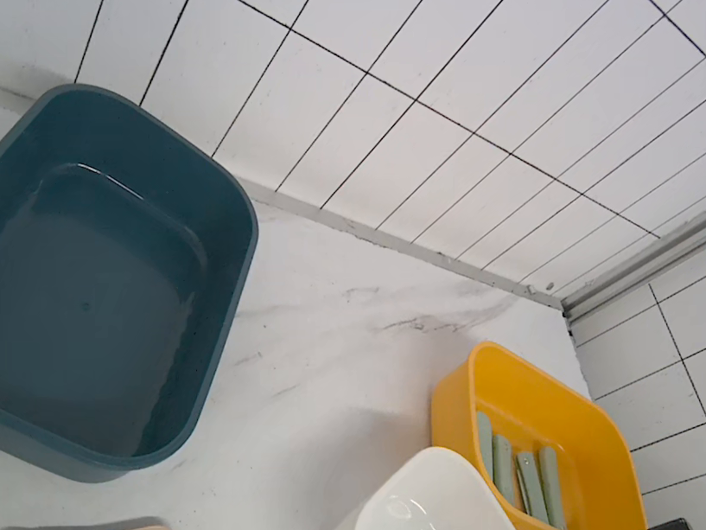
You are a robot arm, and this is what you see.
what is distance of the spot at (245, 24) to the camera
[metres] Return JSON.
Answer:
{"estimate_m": 0.471}
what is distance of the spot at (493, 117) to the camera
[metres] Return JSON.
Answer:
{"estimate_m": 0.599}
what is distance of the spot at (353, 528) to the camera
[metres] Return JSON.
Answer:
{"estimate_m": 0.364}
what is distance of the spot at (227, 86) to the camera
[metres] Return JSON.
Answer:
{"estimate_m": 0.507}
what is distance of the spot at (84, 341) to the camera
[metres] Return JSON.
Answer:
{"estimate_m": 0.365}
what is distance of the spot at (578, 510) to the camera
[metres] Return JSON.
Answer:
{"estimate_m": 0.603}
